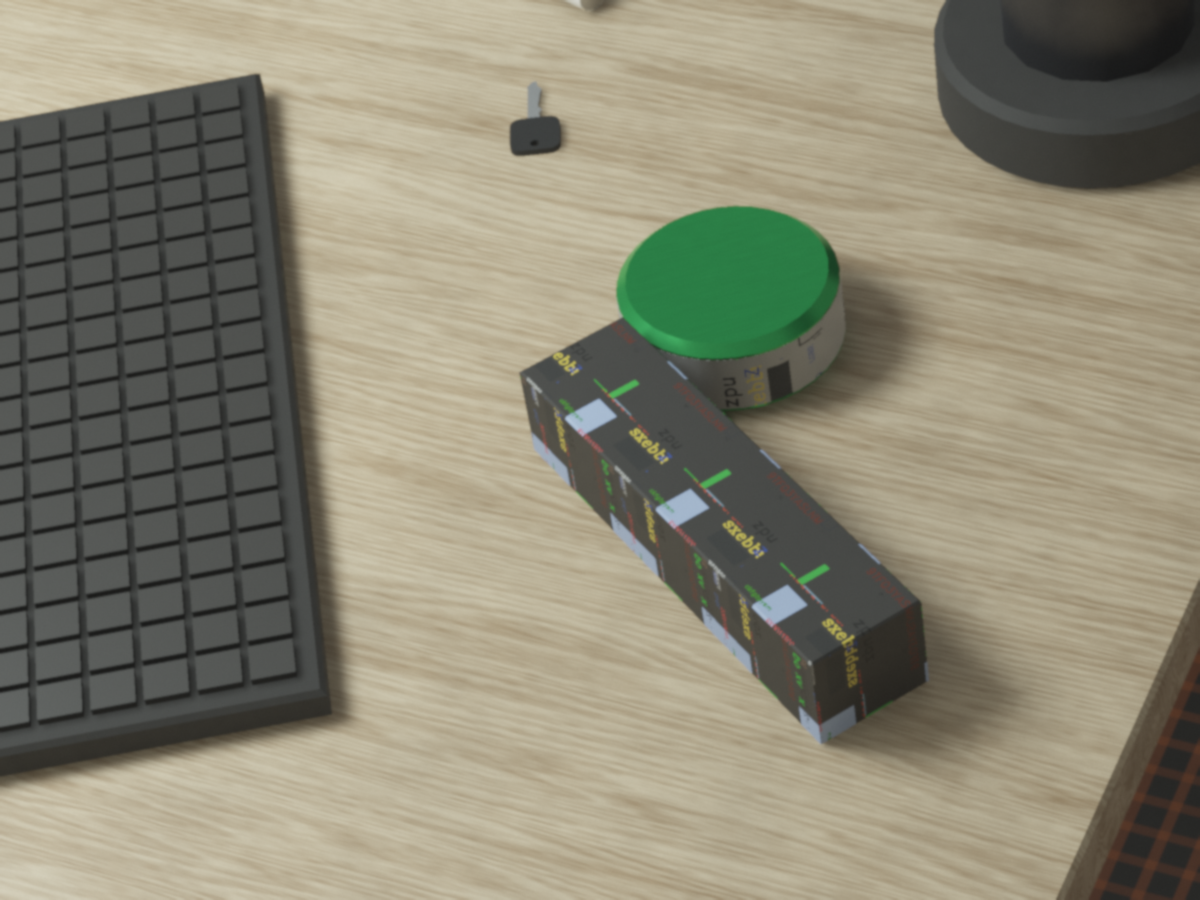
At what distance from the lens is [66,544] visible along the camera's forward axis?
4.285ft

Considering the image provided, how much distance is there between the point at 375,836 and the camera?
3.972 ft

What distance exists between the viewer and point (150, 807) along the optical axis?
123.3cm

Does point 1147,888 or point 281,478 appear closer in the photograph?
point 281,478

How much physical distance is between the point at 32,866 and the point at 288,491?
17.8cm

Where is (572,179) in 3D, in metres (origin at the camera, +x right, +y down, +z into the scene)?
(-0.011, -0.110, 1.443)

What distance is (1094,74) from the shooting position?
1.388 meters

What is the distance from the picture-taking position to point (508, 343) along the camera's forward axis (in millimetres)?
1378

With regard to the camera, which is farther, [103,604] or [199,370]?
[199,370]

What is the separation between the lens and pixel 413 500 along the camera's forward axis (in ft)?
4.343

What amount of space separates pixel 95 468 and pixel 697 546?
0.247 m

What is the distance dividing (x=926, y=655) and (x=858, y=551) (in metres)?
0.043

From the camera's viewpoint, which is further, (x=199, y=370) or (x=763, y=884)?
(x=199, y=370)

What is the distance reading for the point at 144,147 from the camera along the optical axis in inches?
57.73

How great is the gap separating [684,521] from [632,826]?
0.111m

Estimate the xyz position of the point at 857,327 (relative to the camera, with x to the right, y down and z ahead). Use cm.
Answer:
(9.8, -4.7, 136.0)

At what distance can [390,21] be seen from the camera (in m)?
1.534
